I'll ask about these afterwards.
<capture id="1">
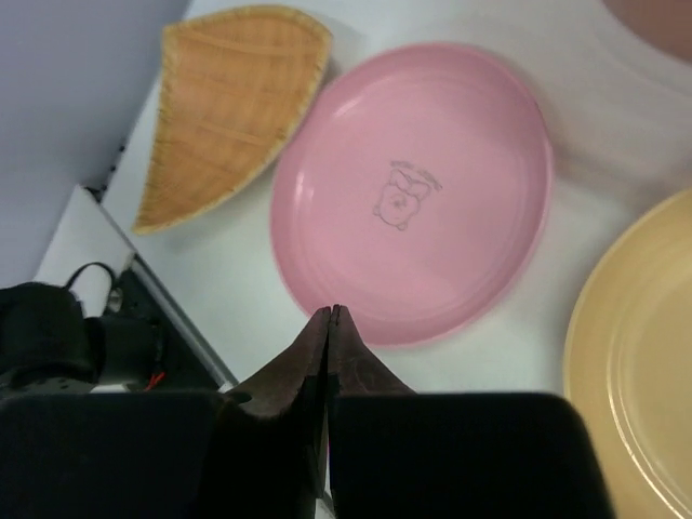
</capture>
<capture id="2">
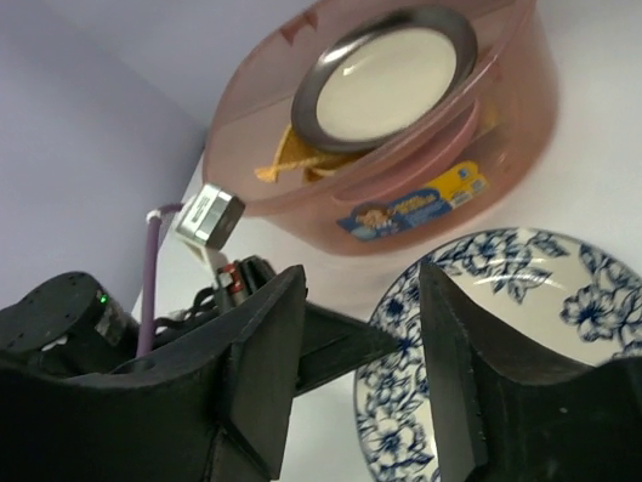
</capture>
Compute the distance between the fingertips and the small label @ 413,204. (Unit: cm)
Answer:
about 29.0 cm
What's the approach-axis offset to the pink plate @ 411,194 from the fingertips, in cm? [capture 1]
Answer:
about 14.0 cm
